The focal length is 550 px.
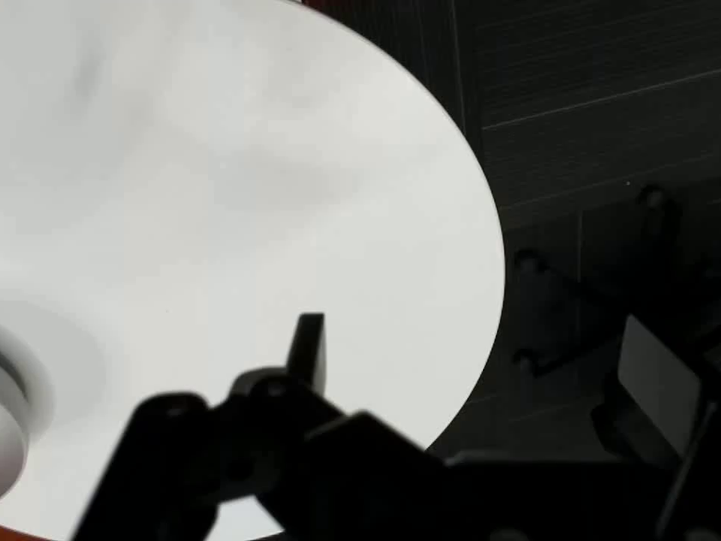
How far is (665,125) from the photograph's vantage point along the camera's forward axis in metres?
1.384

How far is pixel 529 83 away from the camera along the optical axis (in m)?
1.270

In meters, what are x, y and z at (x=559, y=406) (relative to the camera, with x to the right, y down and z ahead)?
(0.631, 0.433, 1.739)

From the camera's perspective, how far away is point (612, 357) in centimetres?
168.5

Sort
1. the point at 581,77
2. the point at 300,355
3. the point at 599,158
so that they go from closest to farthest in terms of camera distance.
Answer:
the point at 300,355, the point at 581,77, the point at 599,158

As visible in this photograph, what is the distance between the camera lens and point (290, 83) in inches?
16.33

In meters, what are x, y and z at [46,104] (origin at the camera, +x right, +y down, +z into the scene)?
(-0.220, -0.116, 0.391)

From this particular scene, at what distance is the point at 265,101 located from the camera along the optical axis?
418 mm

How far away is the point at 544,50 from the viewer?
1239 mm

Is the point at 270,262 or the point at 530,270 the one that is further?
the point at 530,270

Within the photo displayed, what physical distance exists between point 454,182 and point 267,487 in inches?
15.87

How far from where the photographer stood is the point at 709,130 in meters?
1.413

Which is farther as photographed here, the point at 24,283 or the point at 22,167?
the point at 24,283

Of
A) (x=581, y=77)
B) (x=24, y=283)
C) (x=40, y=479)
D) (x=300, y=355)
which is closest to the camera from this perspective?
(x=300, y=355)

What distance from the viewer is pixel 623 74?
51.08 inches

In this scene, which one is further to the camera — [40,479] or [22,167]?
[40,479]

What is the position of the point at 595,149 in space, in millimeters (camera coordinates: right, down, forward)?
(593, -304, 1381)

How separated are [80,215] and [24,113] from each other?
8.2 cm

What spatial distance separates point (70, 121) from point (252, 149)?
0.424 feet

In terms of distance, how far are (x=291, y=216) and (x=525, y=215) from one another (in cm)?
109.2

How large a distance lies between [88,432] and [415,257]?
366mm

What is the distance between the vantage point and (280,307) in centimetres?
51.8

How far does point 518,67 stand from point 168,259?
1039mm
